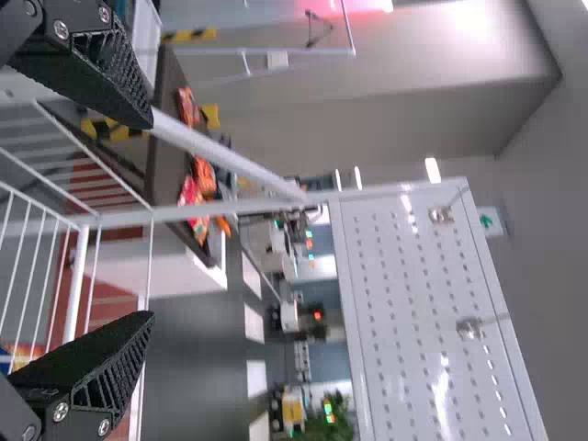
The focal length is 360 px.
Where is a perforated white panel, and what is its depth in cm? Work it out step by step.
Location: (423, 303)
Opposite edges: (347, 337), (506, 308)
Apparent span = √((506 − 347)² + (337 − 308)²) = 162 px
Actual span ≈ 19.1 cm
Distance from the camera = focal length × actual span ÷ apparent span = 360 × 19.1 ÷ 162 = 42.4 cm
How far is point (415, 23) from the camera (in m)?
2.056
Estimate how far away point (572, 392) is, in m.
2.015
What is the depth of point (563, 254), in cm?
200.4
